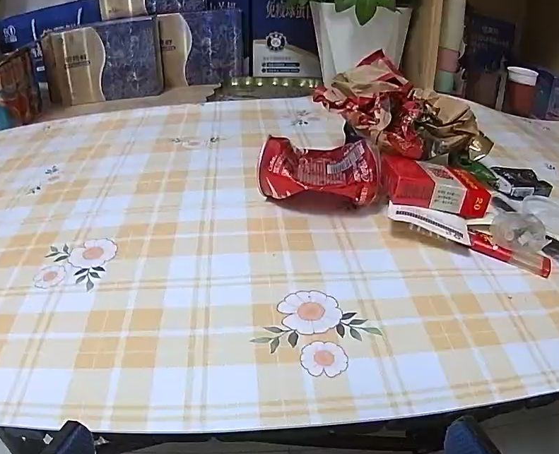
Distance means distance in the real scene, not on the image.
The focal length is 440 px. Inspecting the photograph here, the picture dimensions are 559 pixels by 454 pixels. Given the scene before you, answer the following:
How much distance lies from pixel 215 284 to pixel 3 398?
15.6 cm

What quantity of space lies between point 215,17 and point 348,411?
2.670 ft

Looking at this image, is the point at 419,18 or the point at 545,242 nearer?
the point at 545,242

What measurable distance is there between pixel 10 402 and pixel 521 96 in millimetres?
927

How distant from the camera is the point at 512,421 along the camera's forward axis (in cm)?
71.1

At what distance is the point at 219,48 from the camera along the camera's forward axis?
847 millimetres

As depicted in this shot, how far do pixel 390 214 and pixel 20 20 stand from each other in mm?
960

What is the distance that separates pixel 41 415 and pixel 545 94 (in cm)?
104.6

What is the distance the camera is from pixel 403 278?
0.977 feet

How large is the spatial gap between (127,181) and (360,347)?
11.58 inches

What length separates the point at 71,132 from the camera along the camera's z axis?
1.877 feet

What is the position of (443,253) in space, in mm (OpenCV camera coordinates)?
(129, 18, 325)

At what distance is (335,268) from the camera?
1.000 ft

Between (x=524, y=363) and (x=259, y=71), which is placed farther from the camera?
(x=259, y=71)

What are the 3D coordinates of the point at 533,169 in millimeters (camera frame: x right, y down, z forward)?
(336, -89, 508)

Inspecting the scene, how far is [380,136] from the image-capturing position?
378 mm

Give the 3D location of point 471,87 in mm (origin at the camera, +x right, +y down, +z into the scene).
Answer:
(385, -295, 793)

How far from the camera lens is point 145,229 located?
346 millimetres

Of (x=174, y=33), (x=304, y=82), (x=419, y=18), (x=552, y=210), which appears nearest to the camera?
(x=552, y=210)

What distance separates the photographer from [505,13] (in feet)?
3.035

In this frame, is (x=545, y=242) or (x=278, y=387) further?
(x=545, y=242)

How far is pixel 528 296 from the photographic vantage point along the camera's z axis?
285mm

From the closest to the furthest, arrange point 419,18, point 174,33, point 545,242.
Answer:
point 545,242
point 419,18
point 174,33
